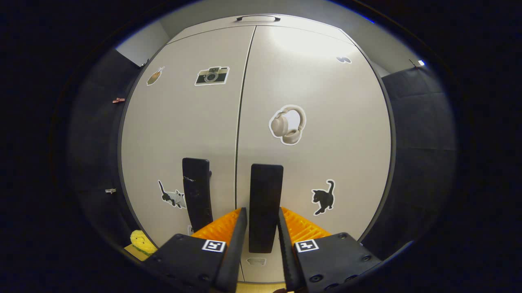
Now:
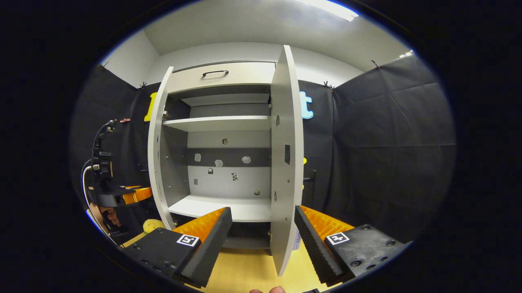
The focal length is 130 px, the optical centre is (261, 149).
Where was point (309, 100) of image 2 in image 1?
hidden
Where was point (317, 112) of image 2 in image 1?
hidden
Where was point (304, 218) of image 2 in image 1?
on the gripper
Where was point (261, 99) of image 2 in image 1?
hidden
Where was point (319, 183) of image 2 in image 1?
hidden
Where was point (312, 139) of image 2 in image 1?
hidden
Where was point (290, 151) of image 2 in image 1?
moved
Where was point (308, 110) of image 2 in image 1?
hidden
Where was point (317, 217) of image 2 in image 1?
on the gripper
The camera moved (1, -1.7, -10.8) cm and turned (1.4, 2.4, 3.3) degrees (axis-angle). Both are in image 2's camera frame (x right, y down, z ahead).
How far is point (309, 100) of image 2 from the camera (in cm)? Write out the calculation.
In image 1: hidden, so can't triangulate
Depth by eye ~ 92.0 cm
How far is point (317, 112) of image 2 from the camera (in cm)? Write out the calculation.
In image 1: hidden, so can't triangulate
Depth by eye ~ 93.0 cm
